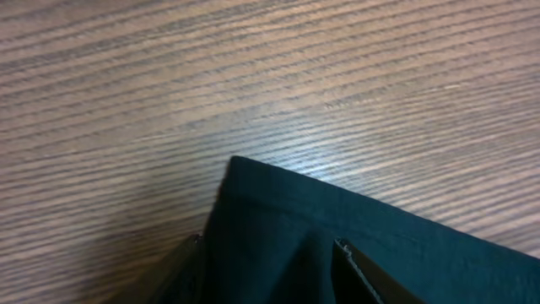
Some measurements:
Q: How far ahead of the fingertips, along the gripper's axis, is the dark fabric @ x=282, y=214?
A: I'd say 2.6cm.
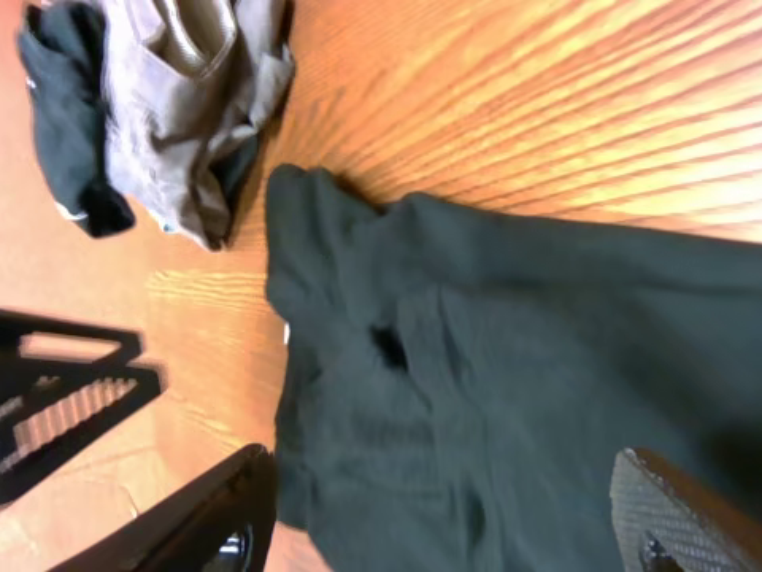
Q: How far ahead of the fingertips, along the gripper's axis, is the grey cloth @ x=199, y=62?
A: I'd say 31.4cm.
